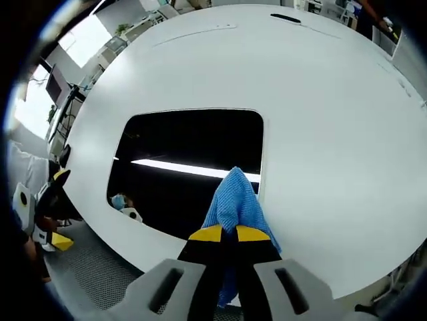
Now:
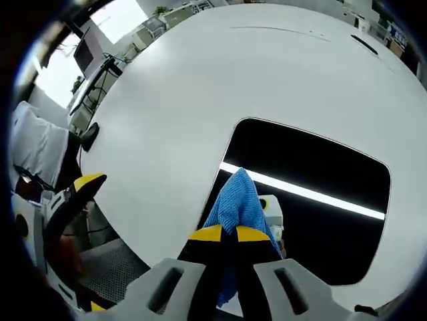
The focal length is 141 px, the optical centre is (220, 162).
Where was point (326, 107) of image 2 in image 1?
[187, 85]
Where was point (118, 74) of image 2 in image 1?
[82, 100]
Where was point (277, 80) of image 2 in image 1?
[157, 81]
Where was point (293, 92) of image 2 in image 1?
[163, 86]
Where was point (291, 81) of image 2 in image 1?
[167, 77]
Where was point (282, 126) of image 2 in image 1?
[146, 114]
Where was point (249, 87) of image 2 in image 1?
[138, 95]
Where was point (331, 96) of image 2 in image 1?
[199, 74]
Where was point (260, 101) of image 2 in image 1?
[140, 102]
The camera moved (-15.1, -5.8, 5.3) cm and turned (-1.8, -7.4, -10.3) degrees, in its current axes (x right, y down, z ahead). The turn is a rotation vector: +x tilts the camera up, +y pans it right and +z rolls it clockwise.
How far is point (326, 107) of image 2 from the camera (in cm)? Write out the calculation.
Same point in image 1: (187, 85)
Lens distortion: too large to triangulate
Depth ≈ 14.3 cm
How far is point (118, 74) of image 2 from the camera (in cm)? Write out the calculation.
Same point in image 1: (82, 100)
Lens distortion: too large to triangulate
Depth ≈ 52.7 cm
